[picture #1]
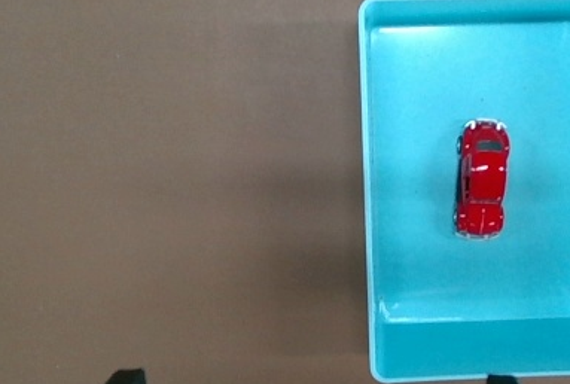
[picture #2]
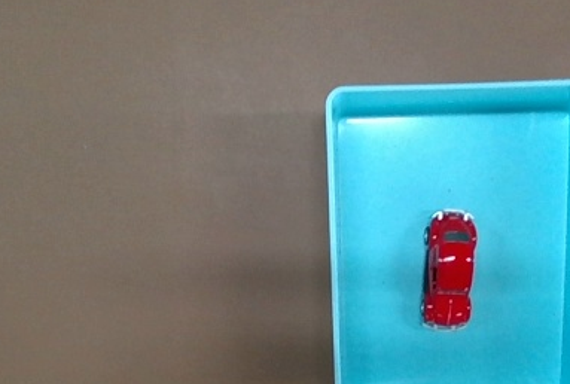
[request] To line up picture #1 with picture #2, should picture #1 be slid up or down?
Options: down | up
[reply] down
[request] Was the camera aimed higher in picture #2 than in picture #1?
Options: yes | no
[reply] yes
